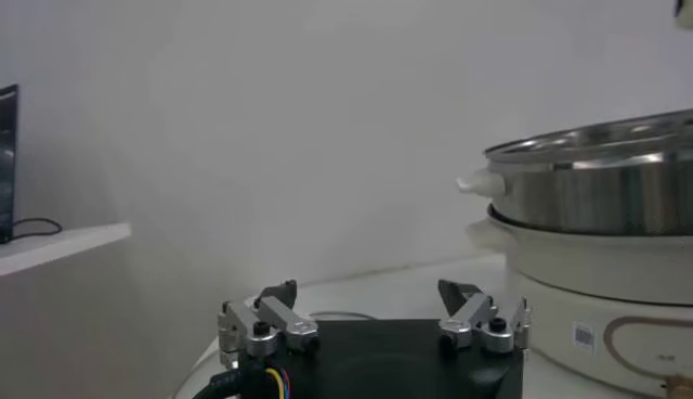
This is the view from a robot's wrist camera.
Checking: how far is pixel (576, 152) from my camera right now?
Approx. 28.2 cm.
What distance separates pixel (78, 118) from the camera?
Approx. 68.9 cm.
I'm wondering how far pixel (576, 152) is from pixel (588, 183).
Approx. 2.7 cm.
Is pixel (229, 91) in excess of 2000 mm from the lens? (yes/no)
No.
